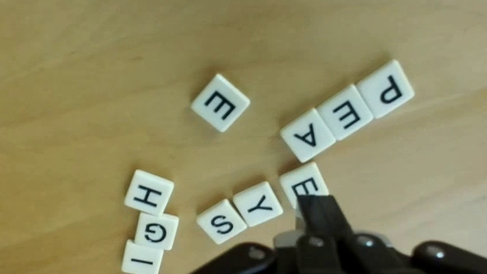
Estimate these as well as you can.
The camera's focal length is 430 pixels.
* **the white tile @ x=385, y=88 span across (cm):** 1.9
